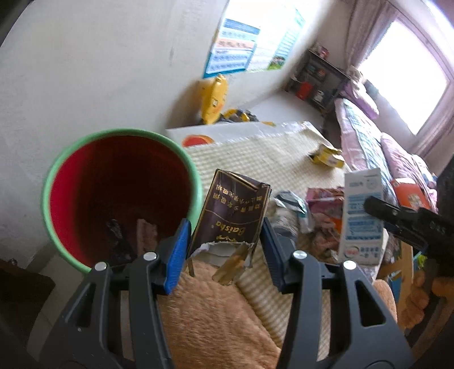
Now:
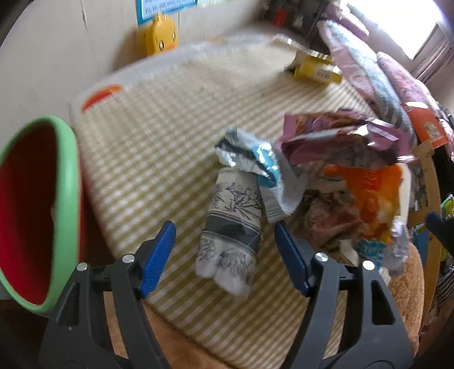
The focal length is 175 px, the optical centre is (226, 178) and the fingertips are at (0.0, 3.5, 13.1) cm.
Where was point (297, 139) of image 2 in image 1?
[314, 200]
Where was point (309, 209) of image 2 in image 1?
[315, 236]
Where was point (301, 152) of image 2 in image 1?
[316, 207]
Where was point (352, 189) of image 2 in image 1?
[338, 230]
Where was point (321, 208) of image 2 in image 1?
[321, 236]
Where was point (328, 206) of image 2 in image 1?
[325, 236]
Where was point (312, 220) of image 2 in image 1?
[316, 241]
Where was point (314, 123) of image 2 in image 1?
[323, 193]
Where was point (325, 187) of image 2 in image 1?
[324, 225]
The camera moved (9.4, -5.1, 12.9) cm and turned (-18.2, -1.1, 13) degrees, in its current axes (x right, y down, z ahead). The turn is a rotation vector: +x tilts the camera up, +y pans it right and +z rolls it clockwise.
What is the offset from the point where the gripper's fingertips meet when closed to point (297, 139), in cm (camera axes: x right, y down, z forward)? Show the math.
In image 1: (314, 200)
Lens distortion: too large to triangulate
Depth by eye ≈ 13.6 cm
Right of the camera ≈ 6.0 cm
Down from the camera ≈ -3.2 cm
Offset = (right, down, depth) - fingertips = (6.0, -3.2, 13.6) - (0.0, 3.5, 13.1) = (6.0, -6.7, 0.5) cm
If I closed now, would that point be between the fingertips? no
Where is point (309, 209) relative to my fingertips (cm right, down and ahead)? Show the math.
In image 1: (315, 236)
Lens distortion: too large to triangulate
Depth by eye ≈ 14.7 cm
Right of the camera ≈ 7.7 cm
Down from the camera ≈ 2.9 cm
Offset = (right, down, depth) - fingertips = (7.7, 2.9, 14.7) - (0.0, 3.5, 13.1) = (7.7, -0.6, 1.6) cm
If I closed now, would that point be between the fingertips? no
